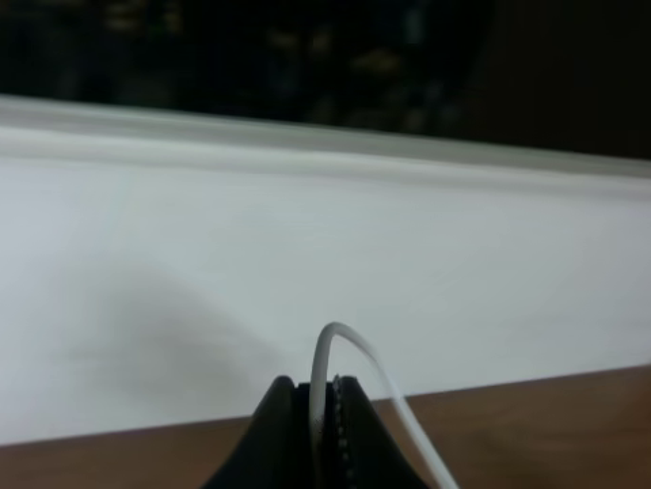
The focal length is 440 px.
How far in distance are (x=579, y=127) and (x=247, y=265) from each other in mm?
835

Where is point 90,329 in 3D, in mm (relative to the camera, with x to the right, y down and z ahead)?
(-225, 81, 413)

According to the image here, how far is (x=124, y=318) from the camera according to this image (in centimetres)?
41.7

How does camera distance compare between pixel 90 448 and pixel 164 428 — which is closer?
pixel 90 448

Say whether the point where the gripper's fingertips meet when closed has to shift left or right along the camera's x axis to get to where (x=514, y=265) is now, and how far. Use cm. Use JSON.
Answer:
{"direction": "right", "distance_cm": 23.1}

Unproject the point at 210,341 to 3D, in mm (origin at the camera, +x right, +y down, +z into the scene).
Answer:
(-122, 103, 466)

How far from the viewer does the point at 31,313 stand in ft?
1.26

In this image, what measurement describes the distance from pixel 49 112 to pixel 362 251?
0.972 ft

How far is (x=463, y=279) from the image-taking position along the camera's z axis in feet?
1.72

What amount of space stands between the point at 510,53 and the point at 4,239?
1091 millimetres

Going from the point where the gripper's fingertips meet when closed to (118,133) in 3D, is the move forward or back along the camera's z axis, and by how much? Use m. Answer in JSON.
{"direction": "forward", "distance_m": 0.232}

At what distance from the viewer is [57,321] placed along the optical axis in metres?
0.40

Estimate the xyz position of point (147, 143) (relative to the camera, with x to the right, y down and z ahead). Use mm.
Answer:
(-136, -77, 331)

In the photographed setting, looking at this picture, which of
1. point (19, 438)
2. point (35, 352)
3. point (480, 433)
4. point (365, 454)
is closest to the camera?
point (365, 454)

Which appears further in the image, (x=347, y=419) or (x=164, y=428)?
(x=164, y=428)

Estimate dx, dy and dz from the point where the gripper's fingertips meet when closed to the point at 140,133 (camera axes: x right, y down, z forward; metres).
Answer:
(-0.139, -0.119, 0.239)

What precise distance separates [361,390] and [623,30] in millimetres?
1029

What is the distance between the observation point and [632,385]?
2.631 feet

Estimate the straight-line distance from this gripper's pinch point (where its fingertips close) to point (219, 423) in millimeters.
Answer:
510

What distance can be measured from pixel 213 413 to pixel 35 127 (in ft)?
1.23

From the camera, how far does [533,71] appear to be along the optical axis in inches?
39.58

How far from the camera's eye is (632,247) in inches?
23.11

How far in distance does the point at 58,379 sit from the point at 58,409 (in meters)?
0.05

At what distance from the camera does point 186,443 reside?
1.707ft

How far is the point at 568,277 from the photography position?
583 millimetres

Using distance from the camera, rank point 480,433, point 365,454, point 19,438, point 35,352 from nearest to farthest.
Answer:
point 365,454 < point 35,352 < point 19,438 < point 480,433

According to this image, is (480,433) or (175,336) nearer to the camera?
(175,336)
